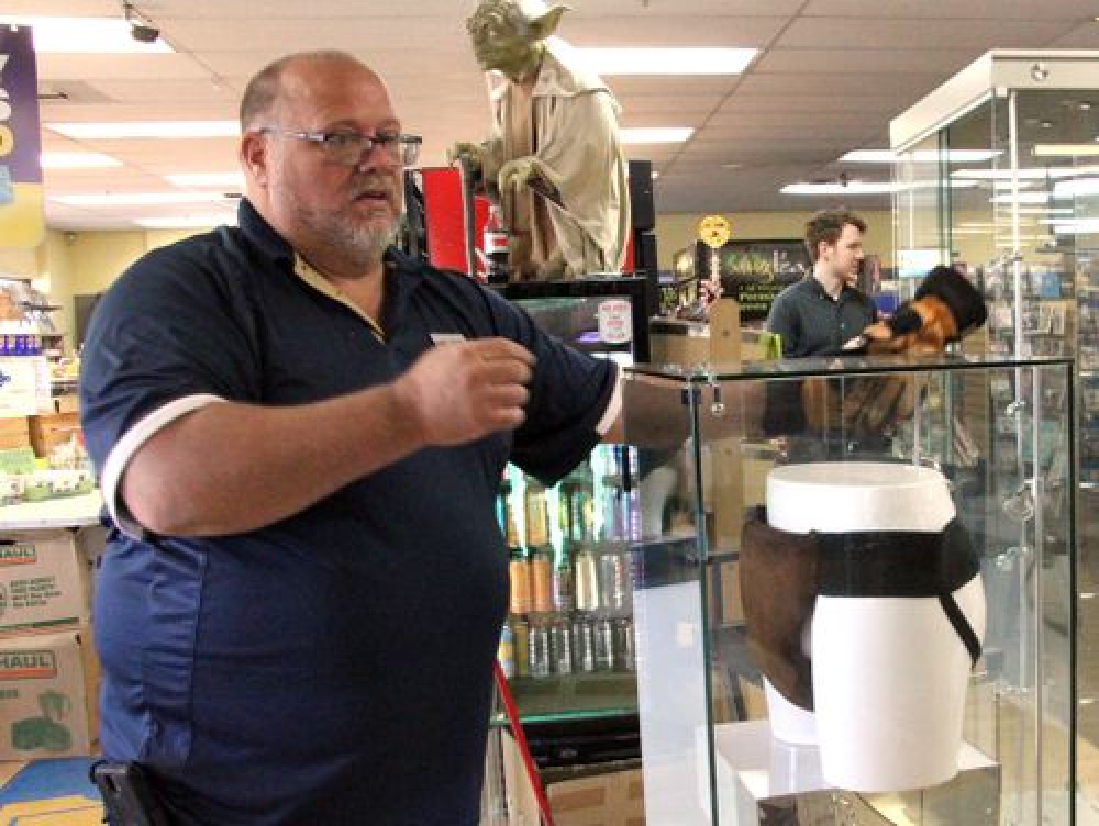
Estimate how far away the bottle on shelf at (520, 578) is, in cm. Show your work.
Edge pixels: (519, 549), (521, 615)
True span ≈ 18.6 cm
Apparent span = √((521 - 519)² + (615 - 549)²) = 66 px
Focal length ≈ 1000 px
Distance = focal length × true span / apparent span = 1000 × 18.6 / 66 = 281.8 cm
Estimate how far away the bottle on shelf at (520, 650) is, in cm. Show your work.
Edge pixels: (519, 615), (523, 677)
True span ≈ 17.5 cm
Apparent span = √((523 - 519)² + (677 - 615)²) = 62 px
Distance = focal length × true span / apparent span = 1000 × 17.5 / 62 = 282.3 cm
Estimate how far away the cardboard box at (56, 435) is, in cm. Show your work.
Edge pixels: (28, 435), (79, 435)
True span ≈ 32.0 cm
Apparent span = 79 - 28 = 51 px
Distance = focal length × true span / apparent span = 1000 × 32.0 / 51 = 627.5 cm
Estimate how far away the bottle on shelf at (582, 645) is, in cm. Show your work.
Edge pixels: (583, 618), (585, 672)
True span ≈ 15.6 cm
Apparent span = √((585 - 583)² + (672 - 618)²) = 54 px
Distance = focal length × true span / apparent span = 1000 × 15.6 / 54 = 288.9 cm
